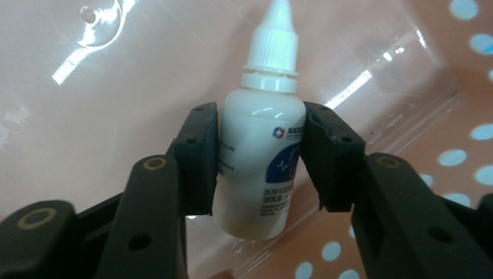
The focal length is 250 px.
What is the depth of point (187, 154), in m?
0.074
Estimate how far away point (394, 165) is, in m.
0.072
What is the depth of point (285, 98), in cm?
8.6
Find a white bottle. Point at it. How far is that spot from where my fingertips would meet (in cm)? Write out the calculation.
Where the fingertips would meet: at (258, 128), depth: about 10.8 cm
White bottle: at (262, 122), depth: about 8.5 cm
Ahead = object depth - fingertip depth = 8.5 - 10.8 = -2.3 cm
Right of the fingertips: about 0.0 cm
Down from the fingertips: about -0.1 cm
Distance = sqrt(ahead^2 + right^2 + down^2) = sqrt((-2.3)^2 + 0.0^2 + (-0.1)^2) = 2.3 cm
